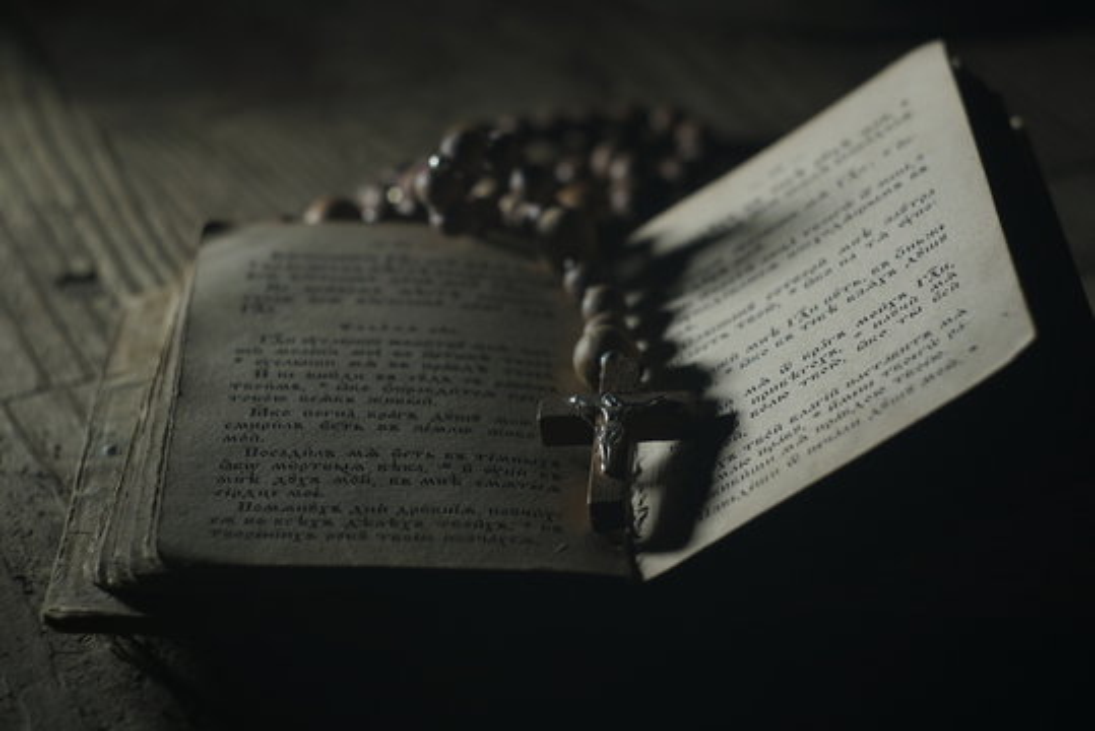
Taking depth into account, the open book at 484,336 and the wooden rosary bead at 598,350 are 3.1cm apart.
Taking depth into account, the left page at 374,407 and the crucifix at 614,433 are 5.9cm apart.
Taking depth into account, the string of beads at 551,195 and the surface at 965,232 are 13.7cm apart.
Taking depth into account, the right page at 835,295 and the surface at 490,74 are 25.8cm apart.
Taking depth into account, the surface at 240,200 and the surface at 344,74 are 9.7cm apart.
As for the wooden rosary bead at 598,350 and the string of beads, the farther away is the string of beads.
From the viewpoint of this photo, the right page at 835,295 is 40.1cm away.
